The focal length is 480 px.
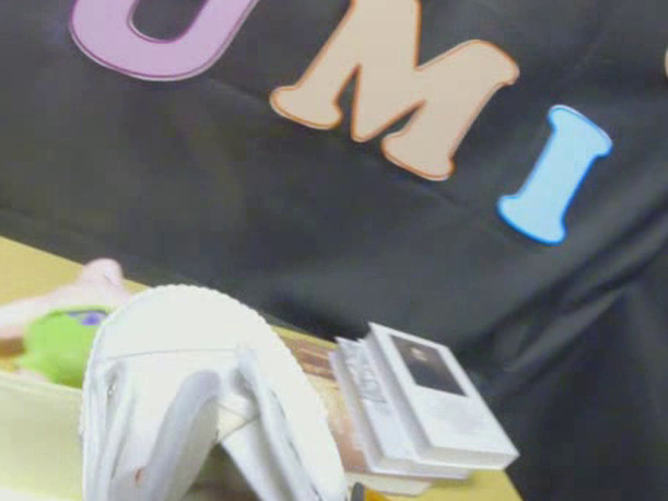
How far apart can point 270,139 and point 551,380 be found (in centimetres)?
93.6

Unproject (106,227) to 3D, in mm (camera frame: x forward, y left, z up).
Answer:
(750, 384, 54)

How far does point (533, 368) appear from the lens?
1.05 meters

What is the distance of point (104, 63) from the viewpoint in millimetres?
632

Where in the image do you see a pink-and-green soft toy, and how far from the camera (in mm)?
(62, 325), 392 mm

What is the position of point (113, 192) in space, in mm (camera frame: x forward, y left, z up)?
(728, 360, 118)

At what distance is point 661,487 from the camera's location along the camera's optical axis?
2.450 ft

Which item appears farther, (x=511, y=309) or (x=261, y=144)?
(x=511, y=309)

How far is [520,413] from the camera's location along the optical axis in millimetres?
1119

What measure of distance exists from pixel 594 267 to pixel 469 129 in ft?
1.64

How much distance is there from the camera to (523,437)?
3.647 feet

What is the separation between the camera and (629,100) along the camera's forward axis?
860 millimetres

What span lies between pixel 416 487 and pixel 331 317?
0.45m

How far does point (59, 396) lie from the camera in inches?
9.87

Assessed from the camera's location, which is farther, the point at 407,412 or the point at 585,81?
the point at 585,81

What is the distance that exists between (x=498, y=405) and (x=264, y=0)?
111.2 cm

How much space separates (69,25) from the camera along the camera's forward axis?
584mm

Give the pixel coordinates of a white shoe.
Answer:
(177,422)
